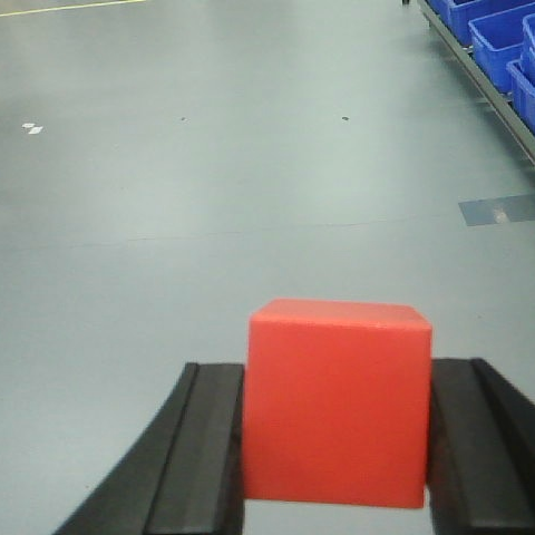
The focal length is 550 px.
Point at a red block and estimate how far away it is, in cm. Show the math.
Location: (337, 381)
Edge pixels: (245, 398), (428, 407)
Size in the image = √((428 − 245)² + (407 − 398)²) = 183 px
Physical size ≈ 3.5 cm
Distance from the camera = focal length × physical size ÷ size in the image = 550 × 3.5 ÷ 183 = 10.5 cm
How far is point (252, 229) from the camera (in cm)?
177.4
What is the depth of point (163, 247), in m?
1.752
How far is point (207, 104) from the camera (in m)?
2.569
